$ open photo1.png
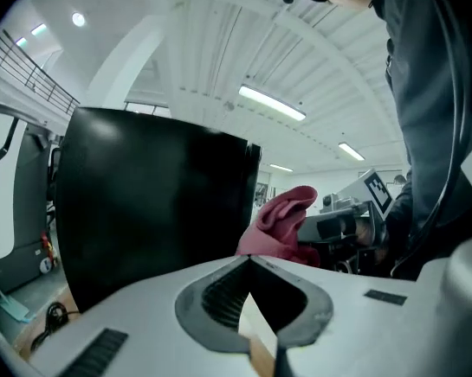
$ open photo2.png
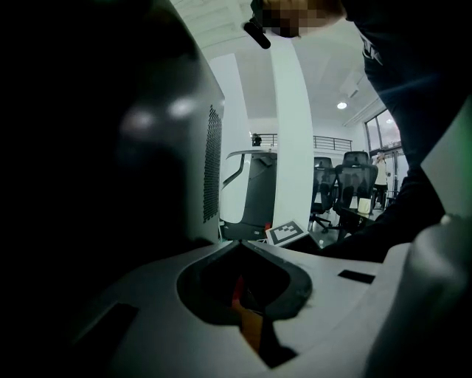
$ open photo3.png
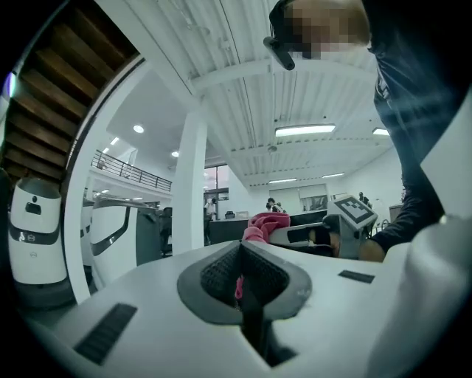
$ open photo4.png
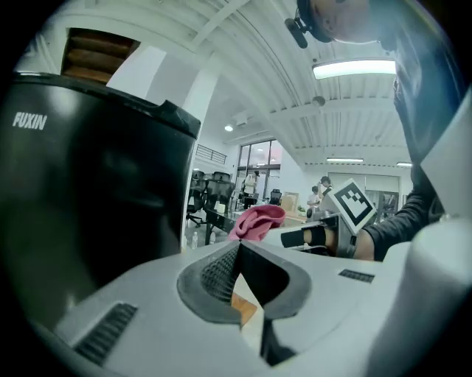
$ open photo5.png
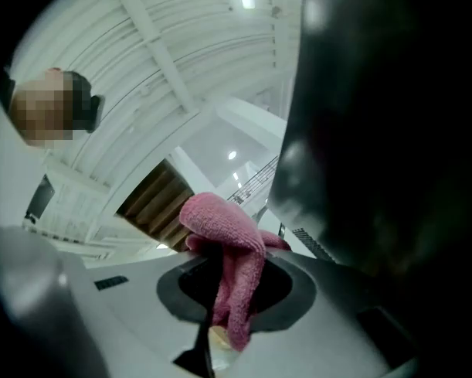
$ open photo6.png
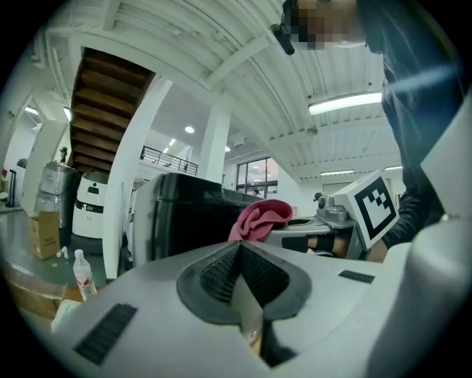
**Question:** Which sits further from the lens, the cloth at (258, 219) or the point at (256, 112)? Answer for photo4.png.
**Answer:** the point at (256, 112)

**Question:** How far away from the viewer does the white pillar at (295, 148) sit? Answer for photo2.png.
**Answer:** 61 cm

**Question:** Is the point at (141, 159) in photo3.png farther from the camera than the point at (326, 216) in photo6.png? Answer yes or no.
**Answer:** yes

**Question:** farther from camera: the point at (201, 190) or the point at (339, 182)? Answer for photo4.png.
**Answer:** the point at (339, 182)

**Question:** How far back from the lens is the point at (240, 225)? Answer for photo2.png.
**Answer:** 117 cm

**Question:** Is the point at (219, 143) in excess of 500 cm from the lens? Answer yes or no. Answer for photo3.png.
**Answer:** no

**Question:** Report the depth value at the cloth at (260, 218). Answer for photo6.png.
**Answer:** 14 cm

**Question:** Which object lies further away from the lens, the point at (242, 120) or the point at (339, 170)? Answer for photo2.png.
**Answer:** the point at (242, 120)

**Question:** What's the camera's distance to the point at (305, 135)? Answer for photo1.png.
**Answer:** 306 cm

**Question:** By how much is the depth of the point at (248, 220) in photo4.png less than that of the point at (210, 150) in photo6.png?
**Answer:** 106 cm

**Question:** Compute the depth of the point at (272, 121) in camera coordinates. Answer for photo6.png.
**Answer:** 206 cm

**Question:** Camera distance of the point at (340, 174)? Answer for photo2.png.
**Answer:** 117 cm

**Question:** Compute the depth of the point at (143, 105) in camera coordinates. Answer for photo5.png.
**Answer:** 100 cm

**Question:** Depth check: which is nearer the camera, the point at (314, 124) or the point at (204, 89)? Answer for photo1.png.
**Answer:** the point at (204, 89)

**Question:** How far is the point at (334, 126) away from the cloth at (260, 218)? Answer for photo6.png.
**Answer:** 281 cm

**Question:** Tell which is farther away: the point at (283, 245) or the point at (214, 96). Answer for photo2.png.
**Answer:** the point at (214, 96)

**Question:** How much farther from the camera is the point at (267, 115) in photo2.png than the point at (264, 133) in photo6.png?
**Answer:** 313 cm

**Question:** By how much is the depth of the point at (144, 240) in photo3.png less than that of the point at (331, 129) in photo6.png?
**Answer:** 92 cm

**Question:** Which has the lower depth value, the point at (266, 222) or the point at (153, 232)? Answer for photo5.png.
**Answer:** the point at (266, 222)

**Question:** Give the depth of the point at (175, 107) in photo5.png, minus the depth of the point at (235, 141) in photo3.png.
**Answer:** -128 cm

